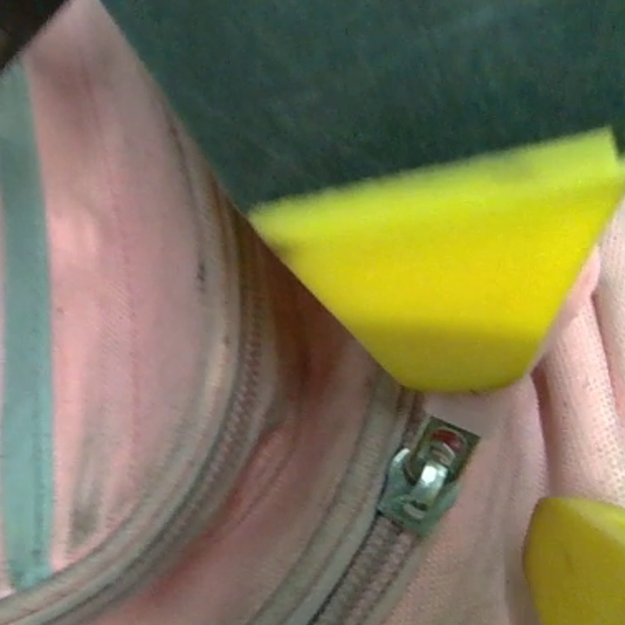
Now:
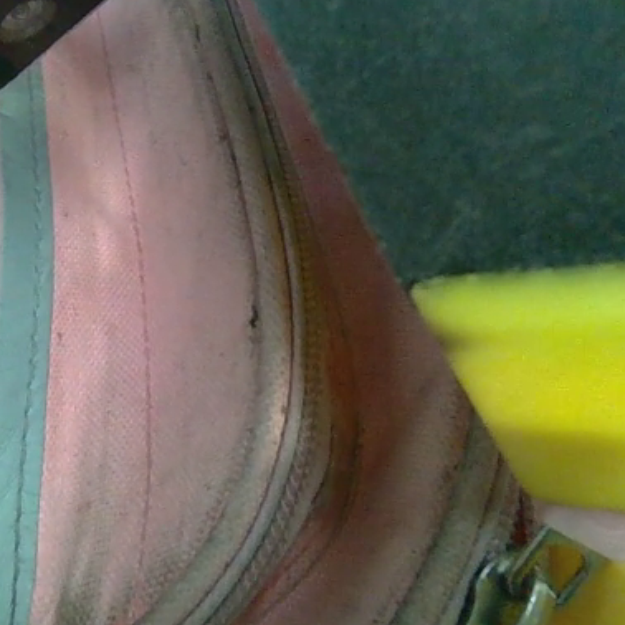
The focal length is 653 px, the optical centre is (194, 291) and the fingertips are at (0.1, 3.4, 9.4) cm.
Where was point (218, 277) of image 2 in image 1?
[177, 245]
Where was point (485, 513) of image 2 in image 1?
[398, 409]
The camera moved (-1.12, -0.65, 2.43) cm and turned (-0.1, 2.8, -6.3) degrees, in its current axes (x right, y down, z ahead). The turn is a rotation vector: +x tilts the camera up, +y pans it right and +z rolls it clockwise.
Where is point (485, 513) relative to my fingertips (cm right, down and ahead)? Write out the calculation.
In image 1: (398, 409)
Lens distortion: small
Corrected for the turn = (398, 409) rotated by (0.1, -2.8, 6.3) degrees = (350, 426)
Disparity in x = 350 - 485 = -135 px
Pixels from centre = 350 - 194 = 156 px
Depth = (focal length × move right - pixels from centre × move ahead) / disparity = (653 × (-1.12) - 156 × 2.43) / (-135) = (-731.36 - 379.08) / (-135) = -1110.44 / (-135) = 8.2 cm
Right of the camera = (x - centre x) × depth / focal length = (485 - 194) × 8.2 / 653 = 3.7 cm
Down from the camera = (y - centre y) × depth / focal length = (513 - 291) × 8.2 / 653 = 2.8 cm
Offset = (right, down, depth) - fingertips = (3.7, 2.8, 8.2) - (0.1, 3.4, 9.4) = (3.6, -0.6, -1.2) cm
Between the fingers? maybe
